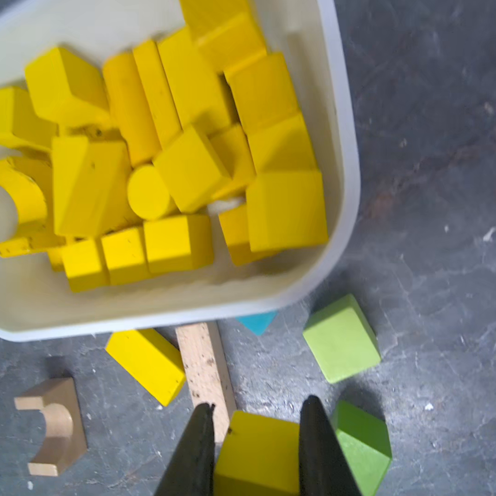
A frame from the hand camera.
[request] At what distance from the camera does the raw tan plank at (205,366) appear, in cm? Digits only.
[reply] 20.4
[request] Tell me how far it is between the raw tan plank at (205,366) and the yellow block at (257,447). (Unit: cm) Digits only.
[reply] 12.6
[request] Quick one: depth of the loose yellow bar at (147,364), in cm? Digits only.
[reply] 21.9
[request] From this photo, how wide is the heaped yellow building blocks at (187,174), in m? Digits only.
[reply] 0.035
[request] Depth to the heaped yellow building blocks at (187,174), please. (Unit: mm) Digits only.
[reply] 172
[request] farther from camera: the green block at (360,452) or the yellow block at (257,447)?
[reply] green block
